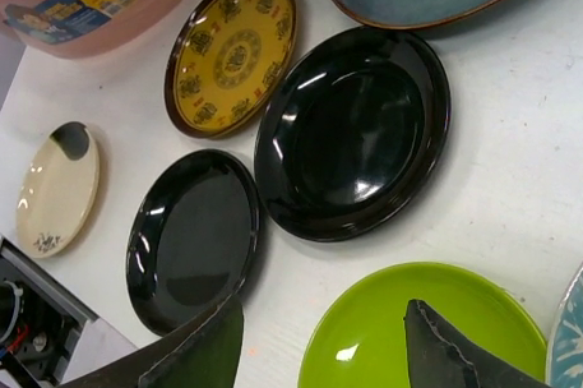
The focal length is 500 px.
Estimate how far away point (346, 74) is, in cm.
34.3
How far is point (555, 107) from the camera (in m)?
0.271
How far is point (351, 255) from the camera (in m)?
0.323
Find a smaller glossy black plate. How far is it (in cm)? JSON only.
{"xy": [195, 230], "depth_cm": 40.3}
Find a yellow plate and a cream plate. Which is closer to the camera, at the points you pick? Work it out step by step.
Yellow plate: pixel (232, 49), depth ≈ 43.3 cm
Cream plate: pixel (59, 189), depth ≈ 54.9 cm
Comparison: 43.3 < 54.9
Closer: yellow plate
